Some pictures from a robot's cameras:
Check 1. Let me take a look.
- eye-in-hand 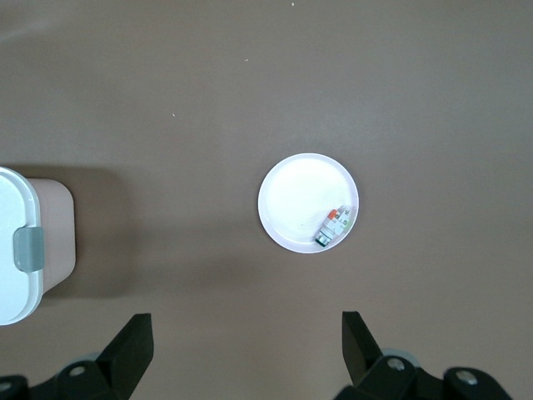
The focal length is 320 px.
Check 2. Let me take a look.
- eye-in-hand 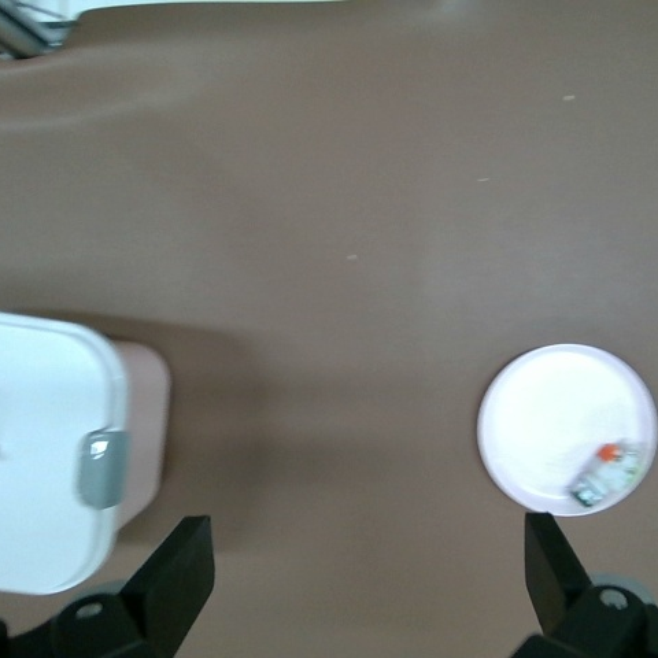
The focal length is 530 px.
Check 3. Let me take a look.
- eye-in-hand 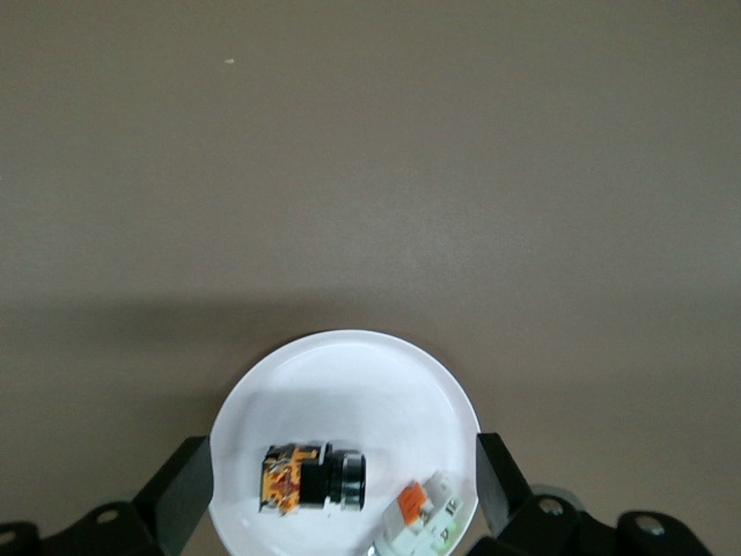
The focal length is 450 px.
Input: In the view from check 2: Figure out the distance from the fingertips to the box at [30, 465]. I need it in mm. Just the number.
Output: 430
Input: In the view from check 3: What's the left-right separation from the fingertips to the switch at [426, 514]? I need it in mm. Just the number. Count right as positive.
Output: 47
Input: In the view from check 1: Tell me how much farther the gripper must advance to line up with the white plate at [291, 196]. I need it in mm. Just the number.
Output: 444
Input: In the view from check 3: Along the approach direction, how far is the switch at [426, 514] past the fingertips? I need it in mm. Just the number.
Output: 115
